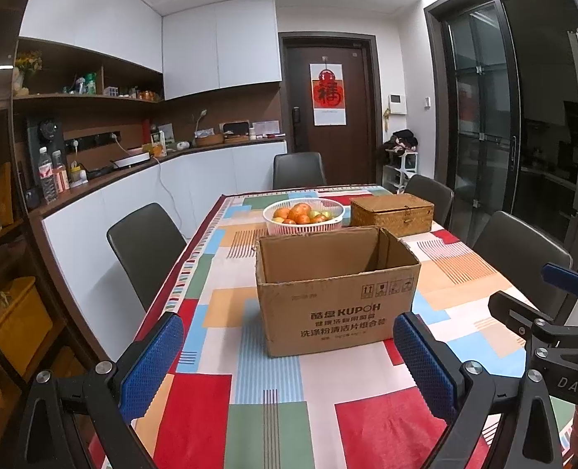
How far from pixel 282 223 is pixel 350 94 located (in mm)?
2218

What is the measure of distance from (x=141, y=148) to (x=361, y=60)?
2.269 metres

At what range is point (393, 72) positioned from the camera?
6.700 feet

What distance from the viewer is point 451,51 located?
132.1cm

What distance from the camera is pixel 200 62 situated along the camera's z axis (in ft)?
5.499

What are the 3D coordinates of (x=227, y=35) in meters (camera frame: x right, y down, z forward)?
(-0.503, -1.651, 1.593)

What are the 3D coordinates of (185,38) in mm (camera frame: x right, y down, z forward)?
(-877, -1683, 1562)

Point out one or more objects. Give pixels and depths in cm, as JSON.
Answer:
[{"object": "patchwork tablecloth", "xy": [267, 423], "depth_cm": 26.7}, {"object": "lidded wicker box", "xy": [391, 213], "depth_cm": 70.0}, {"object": "open-topped cardboard box", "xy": [337, 296], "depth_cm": 32.6}]

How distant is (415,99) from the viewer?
6.430ft

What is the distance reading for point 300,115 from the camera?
2.366m

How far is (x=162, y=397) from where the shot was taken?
0.296 metres

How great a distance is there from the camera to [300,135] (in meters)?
2.448

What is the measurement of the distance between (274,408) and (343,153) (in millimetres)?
2580

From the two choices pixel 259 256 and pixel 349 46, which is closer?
pixel 259 256

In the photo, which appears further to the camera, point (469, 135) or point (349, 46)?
point (349, 46)

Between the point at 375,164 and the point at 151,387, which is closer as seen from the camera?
the point at 151,387

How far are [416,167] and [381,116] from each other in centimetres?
61.6

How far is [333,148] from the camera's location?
2.526 meters
